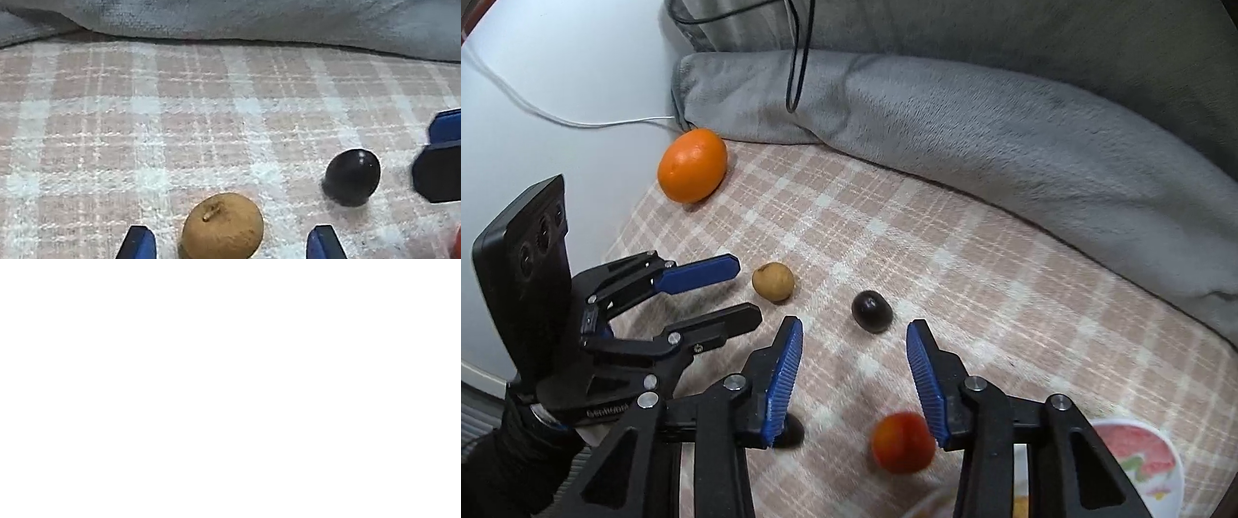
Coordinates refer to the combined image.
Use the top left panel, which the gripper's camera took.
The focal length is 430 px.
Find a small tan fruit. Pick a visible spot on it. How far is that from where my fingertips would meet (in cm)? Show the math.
Where the fingertips would meet: at (231, 238), depth ≈ 13.1 cm
Small tan fruit: at (221, 229), depth ≈ 13.1 cm
Ahead = object depth − fingertip depth = 13.1 − 13.1 = 0.0 cm
Right of the fingertips ≈ -0.3 cm
Down from the fingertips ≈ -0.3 cm
Total distance = √(ahead² + right² + down²) = √(0.0² + (-0.3)² + (-0.3)²) = 0.4 cm
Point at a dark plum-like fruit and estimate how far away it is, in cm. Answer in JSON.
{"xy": [352, 177], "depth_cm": 16.8}
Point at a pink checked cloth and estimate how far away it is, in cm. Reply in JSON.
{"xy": [17, 151], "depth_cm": 14.9}
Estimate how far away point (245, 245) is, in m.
0.133
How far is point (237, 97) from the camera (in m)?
0.202
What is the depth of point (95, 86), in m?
0.182
